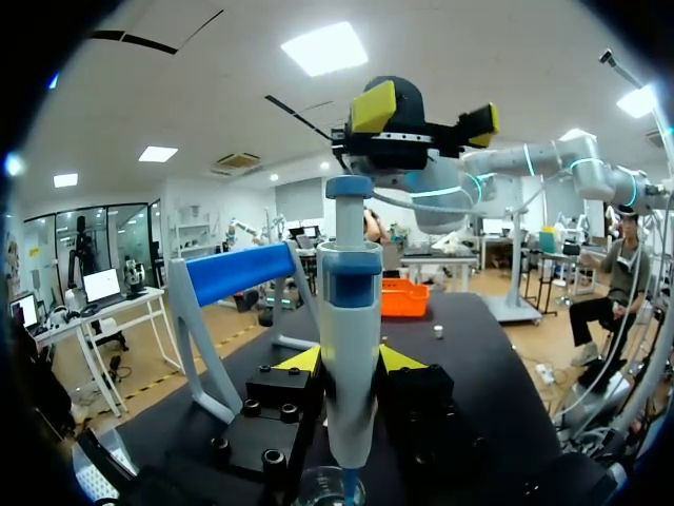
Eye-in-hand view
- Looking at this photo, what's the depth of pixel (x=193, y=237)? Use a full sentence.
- Seen from the camera, pixel (x=193, y=237) lies at a depth of 4.01 meters.
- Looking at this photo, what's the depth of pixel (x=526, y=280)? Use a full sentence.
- Seen from the camera, pixel (x=526, y=280) lies at a depth of 3.23 meters.
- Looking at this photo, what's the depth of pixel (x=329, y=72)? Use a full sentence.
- Seen from the camera, pixel (x=329, y=72) lies at a depth of 1.59 meters.
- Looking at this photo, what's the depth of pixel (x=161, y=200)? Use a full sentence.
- Seen from the camera, pixel (x=161, y=200) lies at a depth of 3.42 meters.
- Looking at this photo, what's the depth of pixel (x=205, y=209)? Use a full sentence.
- Seen from the camera, pixel (x=205, y=209) lies at a depth of 4.27 meters.
